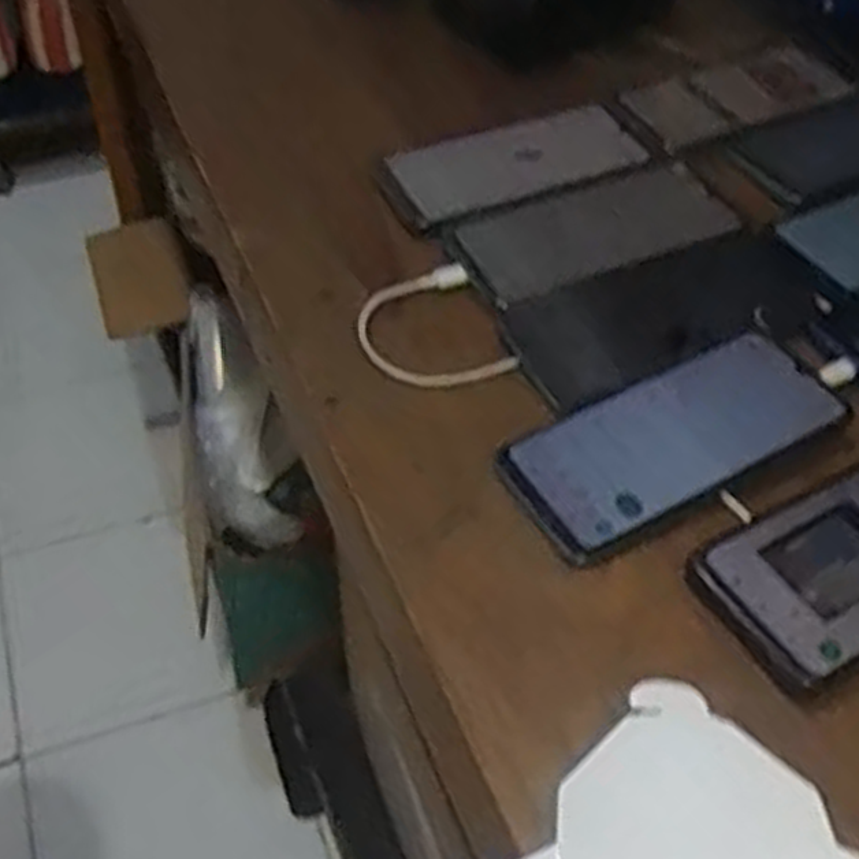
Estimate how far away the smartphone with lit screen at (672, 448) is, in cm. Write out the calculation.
Opposite edges: (530, 513), (799, 366)
Actual span across the line of sight ≈ 14.8 cm
Span in the image = sqrt((799 - 530)^2 + (513 - 366)^2) = 307 px
Focal length ≈ 1080 px
Depth = focal length * actual span / span in the image = 1080 * 14.8 / 307 = 52.1 cm
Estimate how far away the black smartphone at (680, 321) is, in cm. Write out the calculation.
Opposite edges: (521, 369), (810, 271)
Actual span across the line of sight ≈ 16.8 cm
Span in the image = sqrt((810 - 521)^2 + (369 - 271)^2) = 305 px
Depth = focal length * actual span / span in the image = 1080 * 16.8 / 305 = 59.5 cm
